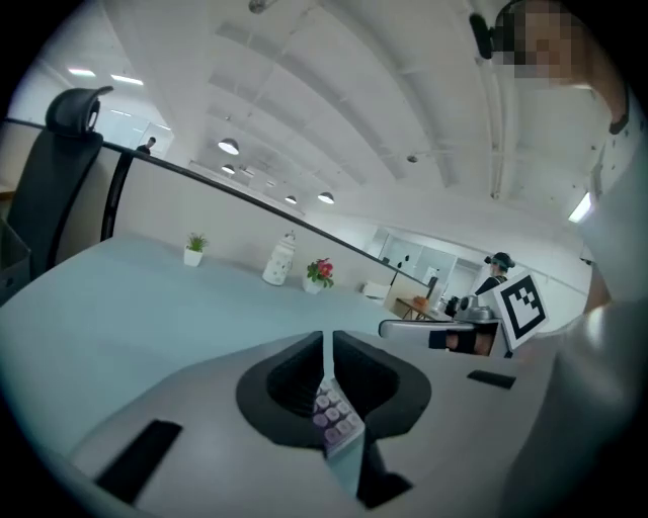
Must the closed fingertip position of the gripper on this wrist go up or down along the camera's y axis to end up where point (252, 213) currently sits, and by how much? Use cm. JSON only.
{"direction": "up", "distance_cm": 21.1}

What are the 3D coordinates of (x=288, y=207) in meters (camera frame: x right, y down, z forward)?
(-1.606, -2.137, 6.451)

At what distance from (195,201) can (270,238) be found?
30.3 centimetres

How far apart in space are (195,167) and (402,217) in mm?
6780

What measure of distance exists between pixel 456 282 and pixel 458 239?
6.238 feet

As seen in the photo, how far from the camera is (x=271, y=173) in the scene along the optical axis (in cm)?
527.3

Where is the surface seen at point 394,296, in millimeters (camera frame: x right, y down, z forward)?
(715, 418, 1461)

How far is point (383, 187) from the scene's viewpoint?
434.7 centimetres

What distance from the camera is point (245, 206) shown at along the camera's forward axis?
0.504 m

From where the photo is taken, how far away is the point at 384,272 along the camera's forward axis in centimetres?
120.4

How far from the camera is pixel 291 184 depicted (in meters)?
5.834

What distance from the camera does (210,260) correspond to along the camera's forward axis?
1.446ft

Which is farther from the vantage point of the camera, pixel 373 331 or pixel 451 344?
pixel 373 331

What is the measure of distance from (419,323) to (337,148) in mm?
4518

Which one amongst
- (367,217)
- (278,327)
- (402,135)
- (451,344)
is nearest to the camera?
(451,344)

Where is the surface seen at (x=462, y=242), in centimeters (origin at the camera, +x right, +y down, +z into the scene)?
(290.7, -29.8, 258.4)

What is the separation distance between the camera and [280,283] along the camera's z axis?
52.4cm

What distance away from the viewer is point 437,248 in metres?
4.132

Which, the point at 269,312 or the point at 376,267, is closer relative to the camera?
the point at 269,312

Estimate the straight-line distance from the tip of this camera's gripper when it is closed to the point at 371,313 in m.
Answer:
0.637

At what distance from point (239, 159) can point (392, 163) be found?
4999 millimetres

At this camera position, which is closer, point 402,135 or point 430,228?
point 402,135

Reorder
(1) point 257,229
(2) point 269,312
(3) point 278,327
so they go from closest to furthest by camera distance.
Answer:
1. (3) point 278,327
2. (2) point 269,312
3. (1) point 257,229

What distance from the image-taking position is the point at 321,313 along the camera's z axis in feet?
1.539

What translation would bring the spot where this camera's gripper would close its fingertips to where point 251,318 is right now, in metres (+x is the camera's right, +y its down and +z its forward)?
(-0.164, 0.079, 0.186)

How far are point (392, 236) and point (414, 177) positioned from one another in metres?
2.298

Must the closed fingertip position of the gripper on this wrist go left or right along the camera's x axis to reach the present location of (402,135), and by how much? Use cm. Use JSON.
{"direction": "right", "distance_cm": 157.2}
